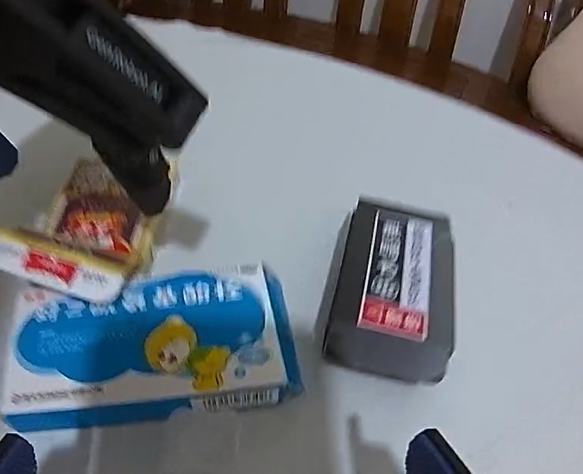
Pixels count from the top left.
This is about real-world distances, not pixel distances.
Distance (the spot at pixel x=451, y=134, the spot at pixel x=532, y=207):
9 cm
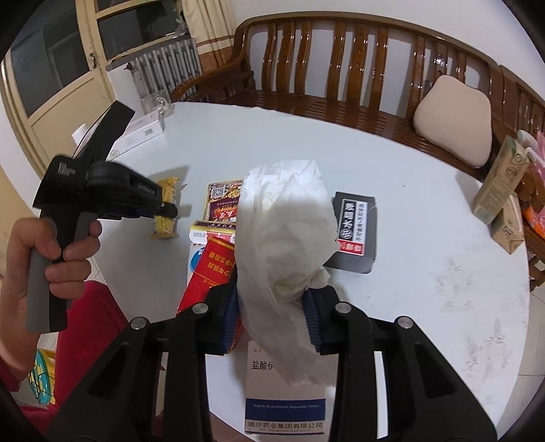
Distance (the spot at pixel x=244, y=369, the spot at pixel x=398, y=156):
38 cm
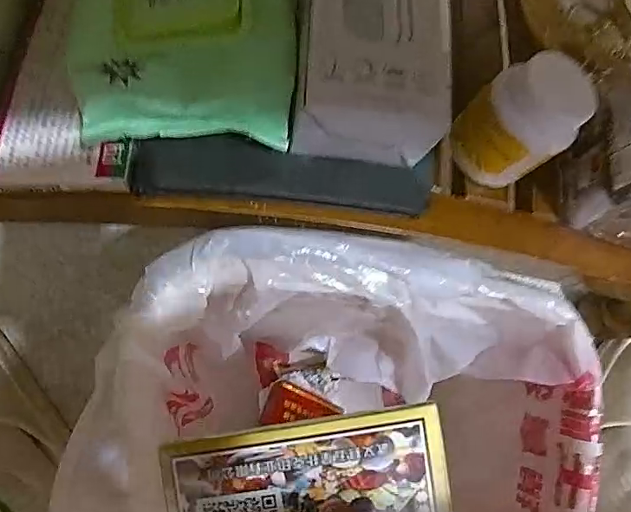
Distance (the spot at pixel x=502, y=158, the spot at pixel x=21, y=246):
38 cm
